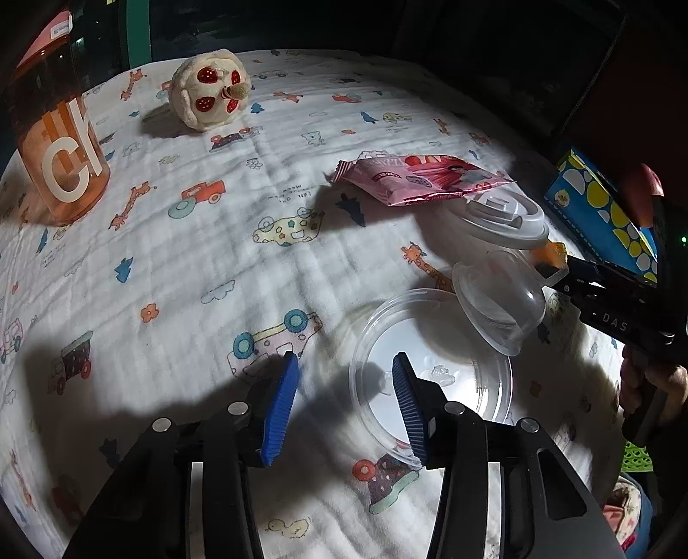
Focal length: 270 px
Between pixel (394, 495) and pixel (126, 220), the object deeper in the scene is pixel (126, 220).
The camera sees pixel (327, 209) at a depth of 17.6 centimetres.
The depth at pixel (283, 425) is 8.4 centimetres.
From the viewpoint of this photo, pixel (185, 481) is 4.8 centimetres away.
Checking pixel (368, 189) against pixel (467, 102), the farther from the camera turns out to be pixel (467, 102).
As the crow flies, pixel (283, 425) to pixel (368, 189) is 13.9 centimetres.
